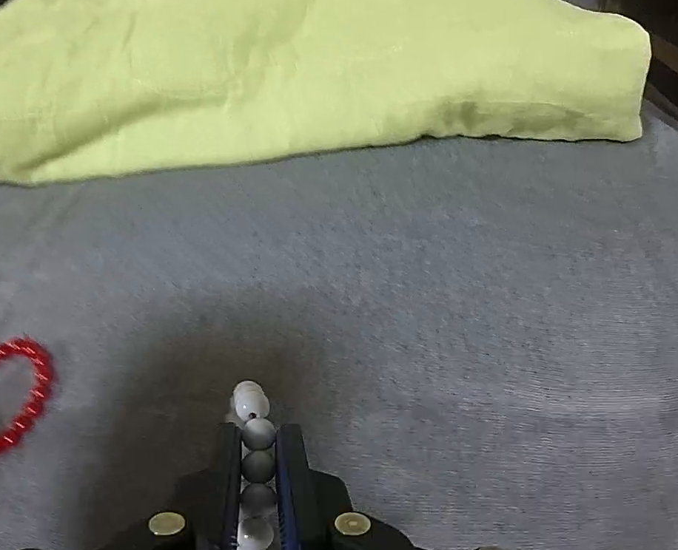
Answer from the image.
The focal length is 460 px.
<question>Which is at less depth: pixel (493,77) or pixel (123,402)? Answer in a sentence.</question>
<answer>It's pixel (123,402).</answer>
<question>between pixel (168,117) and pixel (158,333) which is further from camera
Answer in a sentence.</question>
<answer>Pixel (168,117) is deeper.</answer>
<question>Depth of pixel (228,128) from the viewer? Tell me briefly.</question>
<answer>0.305 m, roughly.</answer>
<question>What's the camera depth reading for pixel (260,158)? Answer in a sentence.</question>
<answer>The depth is 0.306 m.</answer>
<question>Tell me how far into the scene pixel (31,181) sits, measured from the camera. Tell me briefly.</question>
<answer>Estimated at 0.315 m.</answer>
